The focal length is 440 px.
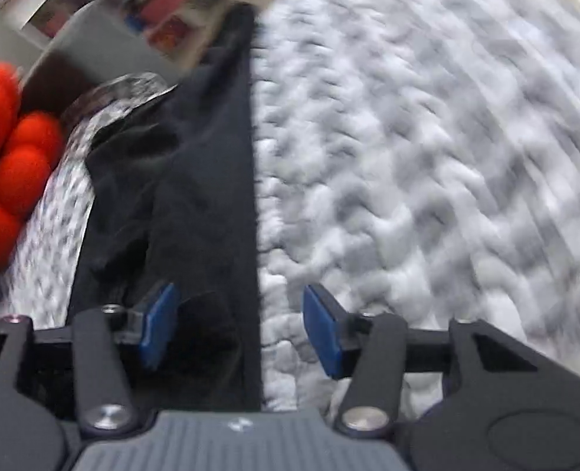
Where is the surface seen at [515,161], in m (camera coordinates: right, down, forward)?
(0.096, -0.028, 0.166)

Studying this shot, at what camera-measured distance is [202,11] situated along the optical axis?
74.22 inches

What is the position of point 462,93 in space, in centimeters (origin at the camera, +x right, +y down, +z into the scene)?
(8.8, -6.8, 20.0)

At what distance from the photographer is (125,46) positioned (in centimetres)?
77.7

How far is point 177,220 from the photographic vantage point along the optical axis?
28.8 cm

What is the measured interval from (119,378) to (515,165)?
0.165 m

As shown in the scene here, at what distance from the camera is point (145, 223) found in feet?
1.038

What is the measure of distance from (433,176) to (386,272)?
0.159ft

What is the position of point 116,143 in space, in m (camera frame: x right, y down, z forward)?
(-0.182, -0.095, 0.429)

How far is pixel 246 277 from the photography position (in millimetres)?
236

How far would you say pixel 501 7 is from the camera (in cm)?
22.2

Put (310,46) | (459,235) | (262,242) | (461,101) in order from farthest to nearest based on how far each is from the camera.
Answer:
1. (310,46)
2. (262,242)
3. (461,101)
4. (459,235)

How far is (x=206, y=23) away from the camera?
5.920 ft

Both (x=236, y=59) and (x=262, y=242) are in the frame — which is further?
(x=236, y=59)

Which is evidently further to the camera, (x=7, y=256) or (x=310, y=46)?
(x=7, y=256)

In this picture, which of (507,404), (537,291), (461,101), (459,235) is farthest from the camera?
(461,101)

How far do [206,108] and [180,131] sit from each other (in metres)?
0.028

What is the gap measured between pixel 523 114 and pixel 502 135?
0.053ft

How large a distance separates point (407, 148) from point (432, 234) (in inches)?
2.06

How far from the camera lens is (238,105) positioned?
12.90 inches

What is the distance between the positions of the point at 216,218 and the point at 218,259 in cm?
3.1

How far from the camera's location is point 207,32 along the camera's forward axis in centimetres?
175.1

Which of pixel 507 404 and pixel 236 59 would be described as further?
pixel 236 59
